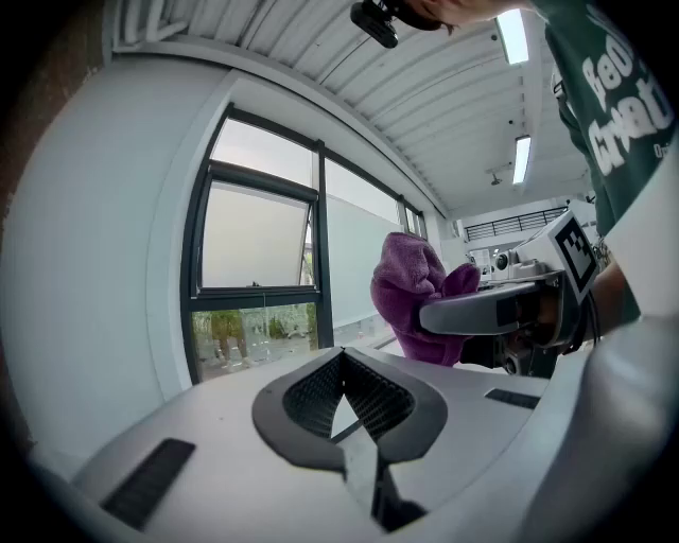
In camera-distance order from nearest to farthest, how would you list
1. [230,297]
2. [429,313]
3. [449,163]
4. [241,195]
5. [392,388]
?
[392,388]
[429,313]
[230,297]
[241,195]
[449,163]

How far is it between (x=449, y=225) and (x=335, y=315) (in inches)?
162.35

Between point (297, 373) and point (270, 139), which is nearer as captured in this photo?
point (297, 373)

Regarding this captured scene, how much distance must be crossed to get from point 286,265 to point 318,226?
42.1 cm

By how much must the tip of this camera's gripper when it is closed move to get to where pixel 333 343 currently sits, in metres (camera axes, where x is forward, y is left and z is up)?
(1.089, 0.067, -0.522)

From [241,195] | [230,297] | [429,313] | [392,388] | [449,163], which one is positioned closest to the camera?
[392,388]

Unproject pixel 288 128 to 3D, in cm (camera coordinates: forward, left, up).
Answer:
(121.5, 51.4, 137.5)

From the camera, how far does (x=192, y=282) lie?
2.169 ft

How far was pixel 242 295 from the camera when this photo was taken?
0.840 meters

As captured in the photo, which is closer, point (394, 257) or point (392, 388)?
point (392, 388)

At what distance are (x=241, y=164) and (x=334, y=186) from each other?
0.940 metres

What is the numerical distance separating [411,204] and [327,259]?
2532mm

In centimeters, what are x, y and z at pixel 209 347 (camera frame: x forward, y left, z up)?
(75.0, 79.1, -46.5)

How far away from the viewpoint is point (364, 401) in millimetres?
79

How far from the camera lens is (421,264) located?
0.393 feet

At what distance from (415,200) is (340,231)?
6.958 ft

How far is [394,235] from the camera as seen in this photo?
13.7 centimetres

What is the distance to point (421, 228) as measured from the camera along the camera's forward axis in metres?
3.129

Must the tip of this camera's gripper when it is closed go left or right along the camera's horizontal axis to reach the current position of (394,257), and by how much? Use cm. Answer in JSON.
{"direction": "right", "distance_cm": 3.6}

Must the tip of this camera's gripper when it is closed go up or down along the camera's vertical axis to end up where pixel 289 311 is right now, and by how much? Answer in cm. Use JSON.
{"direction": "down", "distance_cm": 25.2}

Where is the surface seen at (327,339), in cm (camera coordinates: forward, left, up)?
(116.6, 10.5, -53.4)

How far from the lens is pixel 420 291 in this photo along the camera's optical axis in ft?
0.385

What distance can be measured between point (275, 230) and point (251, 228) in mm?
186

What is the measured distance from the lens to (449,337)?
10.7 centimetres

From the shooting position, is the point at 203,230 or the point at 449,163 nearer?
the point at 203,230

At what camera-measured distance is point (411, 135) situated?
5.189 ft

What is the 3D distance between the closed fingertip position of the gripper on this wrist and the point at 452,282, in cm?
9.8
